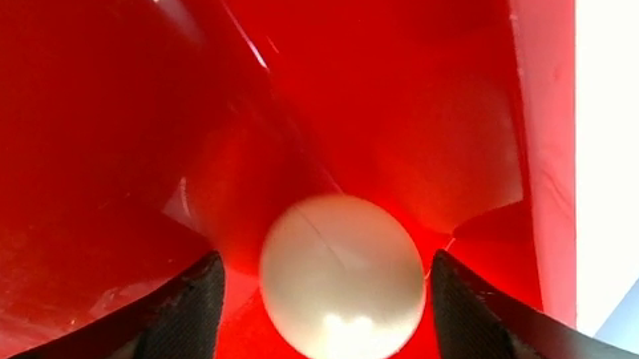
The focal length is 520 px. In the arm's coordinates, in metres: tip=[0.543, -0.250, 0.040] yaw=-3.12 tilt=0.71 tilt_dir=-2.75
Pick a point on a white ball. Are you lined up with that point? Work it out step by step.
White ball: at (340, 297)
Where the gripper would land if it went straight down: (324, 261)
Offset right in the image ≈ -0.006 m (measured parallel to the ground, though from here the point appears right of the landing spot)
Offset up in the image ≈ 0.000 m
Image right, in the arm's axes = (cos(yaw), sin(yaw)) = (cos(-3.12), sin(-3.12)) = (-1.000, -0.022)
Image up, in the arm's axes = (-sin(yaw), cos(yaw)) = (0.022, -1.000)
Move = offset right * image right + offset up * image up = -0.006 * (-1.000, -0.022) + 0.000 * (0.022, -1.000) = (0.006, 0.000) m
Target = tip + move = (0.543, -0.250) + (0.006, 0.000) = (0.549, -0.250) m
Distance to move = sqrt(0.006^2 + 0.000^2) = 0.006 m
Lined up (within 0.02 m)? 0.006 < 0.02, so yes
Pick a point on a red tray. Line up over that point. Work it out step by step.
Red tray: at (63, 76)
Where the gripper would land if it went straight down: (324, 261)
Offset right in the image ≈ -0.049 m
Offset up in the image ≈ 0.063 m
Image right, in the arm's axes = (cos(yaw), sin(yaw)) = (cos(-3.12), sin(-3.12)) = (-1.000, -0.022)
Image up, in the arm's axes = (-sin(yaw), cos(yaw)) = (0.022, -1.000)
Move = offset right * image right + offset up * image up = -0.049 * (-1.000, -0.022) + 0.063 * (0.022, -1.000) = (0.050, -0.062) m
Target = tip + move = (0.543, -0.250) + (0.050, -0.062) = (0.593, -0.312) m
Distance to move = sqrt(0.050^2 + (-0.062)^2) = 0.080 m
Already lined up (within 0.02 m)? 0.080 >= 0.02, so no
